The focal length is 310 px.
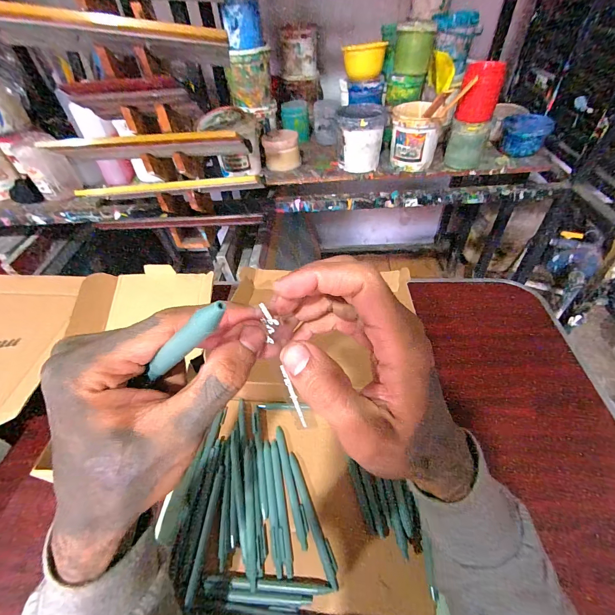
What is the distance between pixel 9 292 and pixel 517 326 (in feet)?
3.241

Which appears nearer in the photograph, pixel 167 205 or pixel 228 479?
pixel 228 479

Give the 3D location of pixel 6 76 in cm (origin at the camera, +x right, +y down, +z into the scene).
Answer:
(-61.3, -47.1, 63.9)

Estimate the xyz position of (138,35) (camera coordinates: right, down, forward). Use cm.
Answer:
(-24.8, -39.8, 46.0)

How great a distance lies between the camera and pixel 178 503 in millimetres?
372

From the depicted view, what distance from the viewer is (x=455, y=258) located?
1332mm

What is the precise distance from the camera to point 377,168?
80.7cm

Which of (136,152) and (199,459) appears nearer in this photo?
(199,459)

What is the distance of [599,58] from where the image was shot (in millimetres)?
645

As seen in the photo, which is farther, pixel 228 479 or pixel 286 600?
pixel 228 479

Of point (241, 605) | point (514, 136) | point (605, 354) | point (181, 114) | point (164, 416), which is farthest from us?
point (605, 354)

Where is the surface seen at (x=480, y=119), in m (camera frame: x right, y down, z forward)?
(0.371, -0.403, 0.675)

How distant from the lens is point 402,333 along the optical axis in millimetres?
154

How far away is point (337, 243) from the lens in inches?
59.37

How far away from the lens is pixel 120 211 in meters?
0.770

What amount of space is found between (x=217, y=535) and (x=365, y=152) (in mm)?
783

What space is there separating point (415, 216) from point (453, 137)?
68.9cm

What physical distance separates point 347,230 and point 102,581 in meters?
1.432

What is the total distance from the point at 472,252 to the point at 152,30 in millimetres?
1175

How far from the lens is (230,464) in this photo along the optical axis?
40.9cm

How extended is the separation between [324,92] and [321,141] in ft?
1.122

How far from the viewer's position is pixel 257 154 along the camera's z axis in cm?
79.6

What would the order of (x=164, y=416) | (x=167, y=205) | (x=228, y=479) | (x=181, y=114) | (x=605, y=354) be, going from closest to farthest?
(x=164, y=416) → (x=228, y=479) → (x=181, y=114) → (x=167, y=205) → (x=605, y=354)
